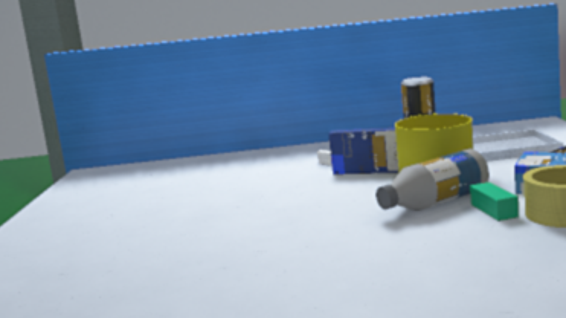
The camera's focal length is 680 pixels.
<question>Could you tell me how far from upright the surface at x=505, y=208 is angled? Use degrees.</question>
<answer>0</answer>
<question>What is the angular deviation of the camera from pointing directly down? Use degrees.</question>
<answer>77</answer>
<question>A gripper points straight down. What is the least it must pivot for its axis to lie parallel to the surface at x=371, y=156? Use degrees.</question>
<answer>0</answer>
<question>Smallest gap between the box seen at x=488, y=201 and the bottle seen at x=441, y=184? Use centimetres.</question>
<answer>1.5</answer>
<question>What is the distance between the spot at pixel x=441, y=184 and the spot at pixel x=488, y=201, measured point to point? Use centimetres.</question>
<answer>6.7</answer>
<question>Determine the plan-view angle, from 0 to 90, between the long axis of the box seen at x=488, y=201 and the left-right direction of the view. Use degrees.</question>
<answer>79</answer>
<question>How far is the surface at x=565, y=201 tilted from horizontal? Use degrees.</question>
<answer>90</answer>
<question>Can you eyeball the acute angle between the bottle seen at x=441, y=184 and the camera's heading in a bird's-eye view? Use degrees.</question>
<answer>62</answer>
